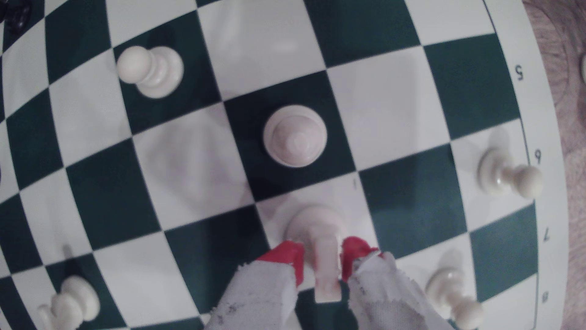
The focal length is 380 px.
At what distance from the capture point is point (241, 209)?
129 mm

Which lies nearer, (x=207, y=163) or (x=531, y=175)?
(x=531, y=175)

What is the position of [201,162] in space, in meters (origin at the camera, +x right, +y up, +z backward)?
(-0.037, 0.004, -0.126)

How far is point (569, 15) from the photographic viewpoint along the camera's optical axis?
12.6 cm

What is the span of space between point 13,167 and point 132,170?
0.074 m

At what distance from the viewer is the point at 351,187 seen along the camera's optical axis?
13.0cm

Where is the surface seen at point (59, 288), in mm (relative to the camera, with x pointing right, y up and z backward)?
(-116, -54, -129)

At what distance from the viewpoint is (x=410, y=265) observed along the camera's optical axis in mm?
135

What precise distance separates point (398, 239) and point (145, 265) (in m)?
0.097

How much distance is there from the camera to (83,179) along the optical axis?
0.124 metres

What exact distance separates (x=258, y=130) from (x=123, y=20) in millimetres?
71

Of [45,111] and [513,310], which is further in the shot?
[513,310]

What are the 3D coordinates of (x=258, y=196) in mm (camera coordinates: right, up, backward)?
(-17, -8, -129)

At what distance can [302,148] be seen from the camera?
8.6cm

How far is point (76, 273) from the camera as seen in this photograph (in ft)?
0.422

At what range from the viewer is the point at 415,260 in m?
0.134

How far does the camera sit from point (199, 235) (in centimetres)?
12.9

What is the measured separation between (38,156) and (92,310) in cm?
7.1

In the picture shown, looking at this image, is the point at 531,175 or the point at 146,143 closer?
the point at 531,175

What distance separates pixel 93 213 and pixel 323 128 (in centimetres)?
9.5
